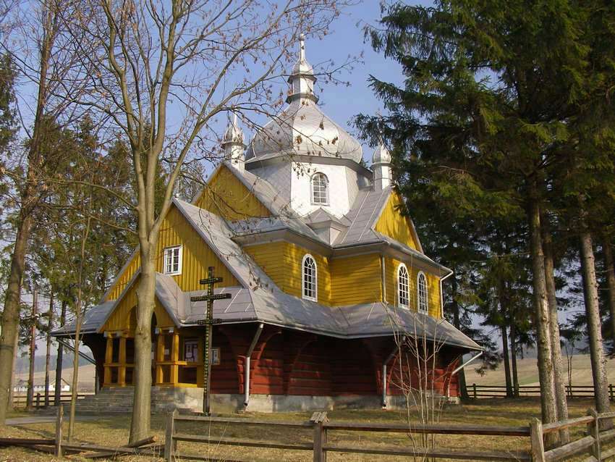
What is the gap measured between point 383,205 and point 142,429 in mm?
14886

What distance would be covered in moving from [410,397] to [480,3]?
11.2m

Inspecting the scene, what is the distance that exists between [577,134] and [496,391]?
22257mm

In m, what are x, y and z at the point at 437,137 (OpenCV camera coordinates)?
(2.77, -1.98, 13.56)

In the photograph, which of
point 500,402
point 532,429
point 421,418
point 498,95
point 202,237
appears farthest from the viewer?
point 500,402

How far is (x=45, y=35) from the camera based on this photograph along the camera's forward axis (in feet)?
43.0

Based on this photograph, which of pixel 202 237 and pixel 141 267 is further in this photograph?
pixel 202 237

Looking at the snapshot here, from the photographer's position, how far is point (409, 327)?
19.7 m

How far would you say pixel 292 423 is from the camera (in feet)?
27.8

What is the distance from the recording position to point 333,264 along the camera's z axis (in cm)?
2208

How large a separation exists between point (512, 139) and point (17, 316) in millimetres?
10630

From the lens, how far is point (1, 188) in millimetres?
11617

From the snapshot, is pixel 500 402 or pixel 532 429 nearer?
pixel 532 429

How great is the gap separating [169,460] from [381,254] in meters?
13.3

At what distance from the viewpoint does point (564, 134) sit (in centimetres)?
1109

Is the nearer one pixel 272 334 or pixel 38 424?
pixel 38 424

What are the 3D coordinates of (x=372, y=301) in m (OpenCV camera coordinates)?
(2.15, 2.32, 20.94)

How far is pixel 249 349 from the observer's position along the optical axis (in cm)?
1758

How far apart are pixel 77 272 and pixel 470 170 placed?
911cm

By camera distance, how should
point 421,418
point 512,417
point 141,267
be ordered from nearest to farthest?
point 421,418, point 141,267, point 512,417

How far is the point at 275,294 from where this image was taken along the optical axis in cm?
1895

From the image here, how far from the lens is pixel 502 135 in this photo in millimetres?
11812

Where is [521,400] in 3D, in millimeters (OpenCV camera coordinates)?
(8720, 6920, 25953)
